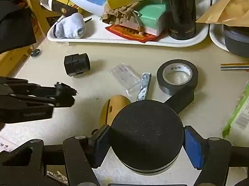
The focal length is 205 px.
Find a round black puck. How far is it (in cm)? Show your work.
Position in the image: (147, 134)
Opposite edges: (121, 162), (173, 110)
Span in pixels = sqrt((173 - 121)^2 + (162 - 110)^2) = 74 px
Real span ≈ 4.8 cm
Depth = focal length * real span / span in pixels = 205 * 4.8 / 74 = 13.3 cm
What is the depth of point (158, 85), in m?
0.36
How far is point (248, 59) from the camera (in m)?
0.36
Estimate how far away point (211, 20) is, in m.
0.34
